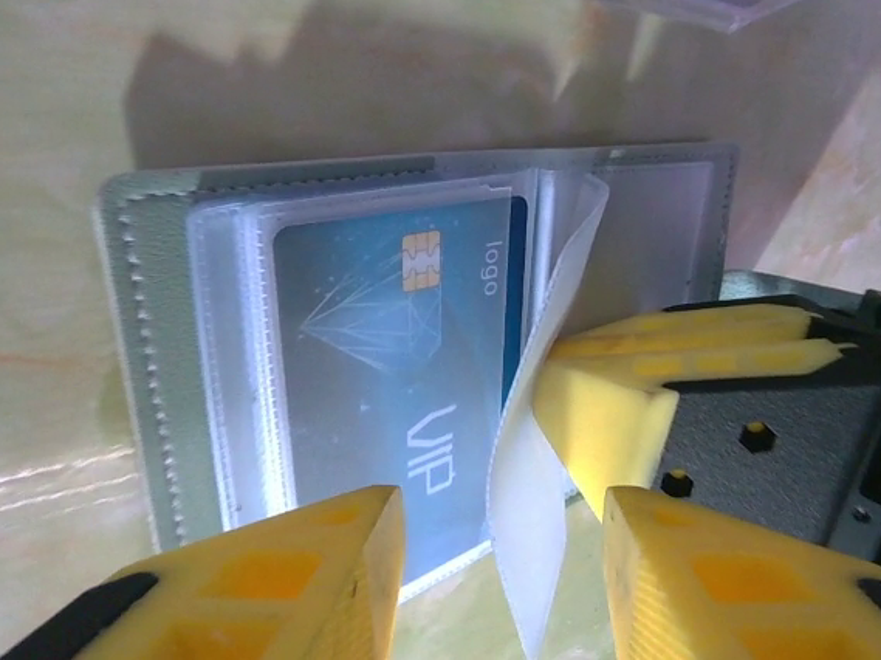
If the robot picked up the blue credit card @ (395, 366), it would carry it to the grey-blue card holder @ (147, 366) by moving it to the left in the frame.
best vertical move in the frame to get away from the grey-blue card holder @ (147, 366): down
